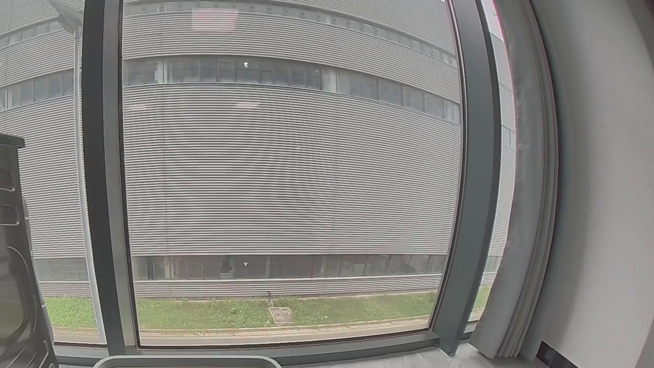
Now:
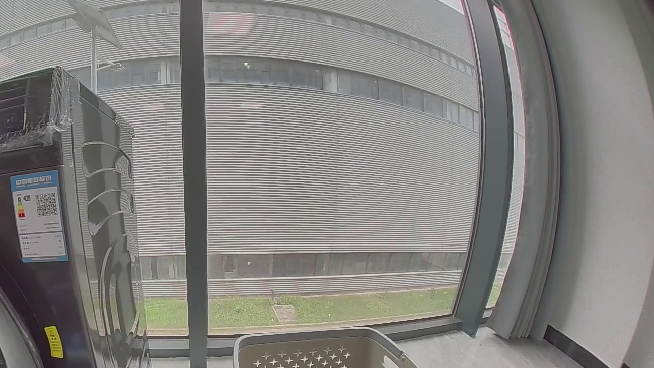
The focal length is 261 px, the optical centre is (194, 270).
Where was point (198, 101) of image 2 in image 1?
[98, 102]
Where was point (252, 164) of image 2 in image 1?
[173, 164]
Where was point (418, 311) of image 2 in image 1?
[386, 325]
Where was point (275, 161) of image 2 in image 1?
[198, 159]
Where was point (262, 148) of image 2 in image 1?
[183, 146]
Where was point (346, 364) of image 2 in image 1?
out of view
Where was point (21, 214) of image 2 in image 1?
out of view
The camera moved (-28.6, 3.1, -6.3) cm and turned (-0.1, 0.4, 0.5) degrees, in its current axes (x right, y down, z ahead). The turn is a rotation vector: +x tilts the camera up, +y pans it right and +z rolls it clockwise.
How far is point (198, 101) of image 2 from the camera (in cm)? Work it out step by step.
Same point in image 1: (98, 102)
Lens distortion: too large to triangulate
Depth by eye ≈ 68.5 cm
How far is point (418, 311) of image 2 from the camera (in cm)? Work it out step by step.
Same point in image 1: (386, 325)
Lens distortion: too large to triangulate
Depth by eye ≈ 109.5 cm
